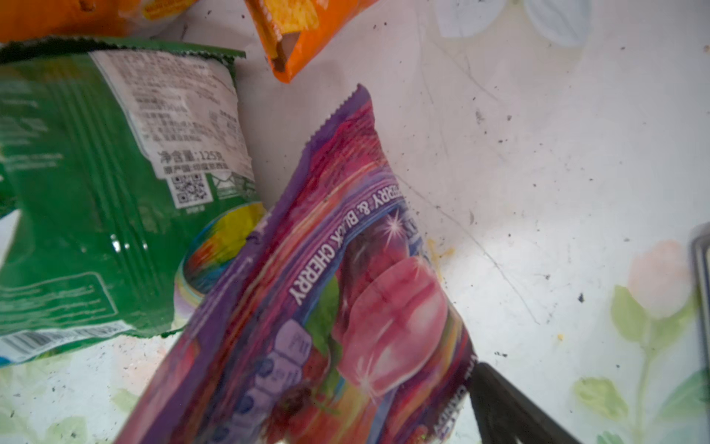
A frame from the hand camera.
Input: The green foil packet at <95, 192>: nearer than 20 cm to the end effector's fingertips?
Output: Yes.
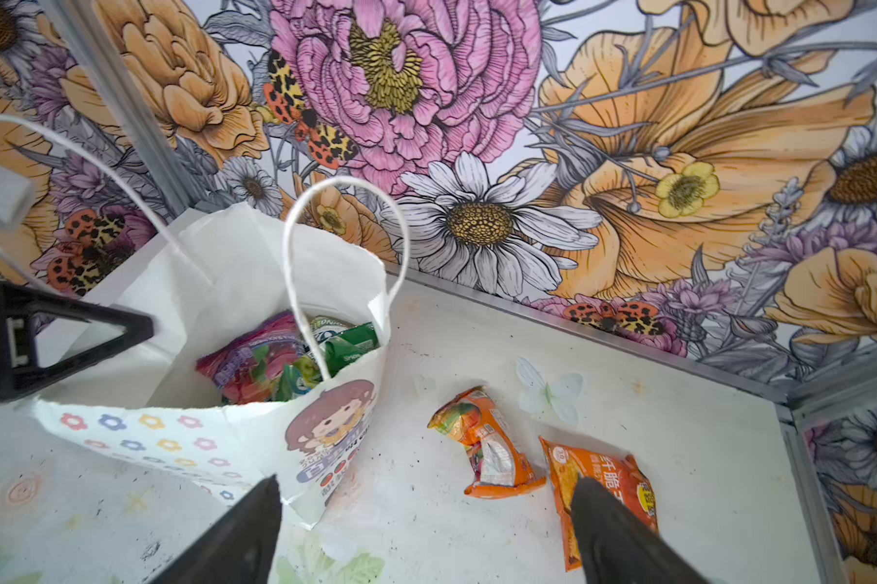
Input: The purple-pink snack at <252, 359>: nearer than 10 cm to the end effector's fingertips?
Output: No.
